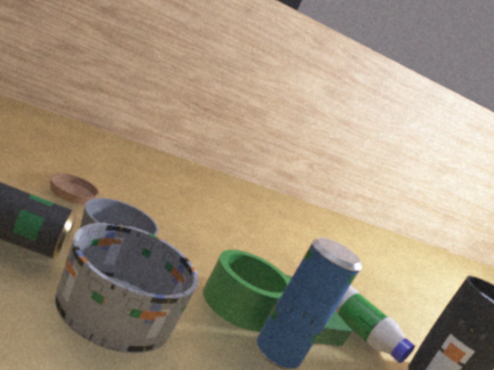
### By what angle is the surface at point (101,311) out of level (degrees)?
88

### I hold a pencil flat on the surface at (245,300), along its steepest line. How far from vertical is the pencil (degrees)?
0

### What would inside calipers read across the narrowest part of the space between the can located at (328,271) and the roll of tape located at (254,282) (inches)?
0.3

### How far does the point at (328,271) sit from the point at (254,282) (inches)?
6.6

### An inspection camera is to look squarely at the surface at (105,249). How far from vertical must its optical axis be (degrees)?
88

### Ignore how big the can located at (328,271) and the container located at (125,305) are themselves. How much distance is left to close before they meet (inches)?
3.7

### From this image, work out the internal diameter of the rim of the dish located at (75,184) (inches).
2.4

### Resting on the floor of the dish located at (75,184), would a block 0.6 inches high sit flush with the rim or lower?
no

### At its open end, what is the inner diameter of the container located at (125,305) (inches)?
4.4

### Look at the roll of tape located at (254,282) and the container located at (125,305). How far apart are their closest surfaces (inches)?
2.5

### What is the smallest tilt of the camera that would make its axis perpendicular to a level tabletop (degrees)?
75

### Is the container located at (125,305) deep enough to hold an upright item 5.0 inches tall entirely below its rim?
no

